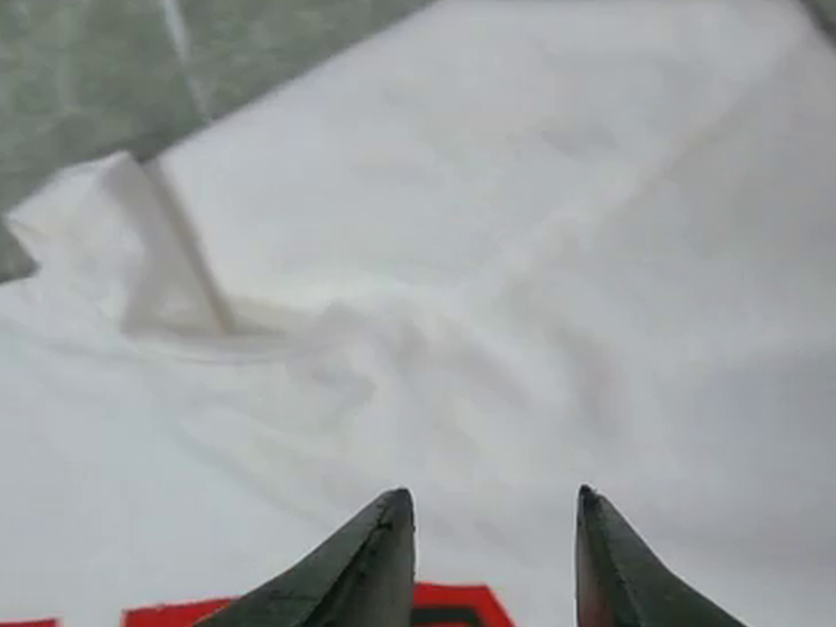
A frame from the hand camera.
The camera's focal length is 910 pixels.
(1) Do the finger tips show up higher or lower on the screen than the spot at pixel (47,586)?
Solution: higher
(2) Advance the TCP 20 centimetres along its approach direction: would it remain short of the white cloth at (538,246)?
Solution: no
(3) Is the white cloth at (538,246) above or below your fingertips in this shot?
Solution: above
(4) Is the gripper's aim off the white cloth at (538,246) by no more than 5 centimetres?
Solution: yes
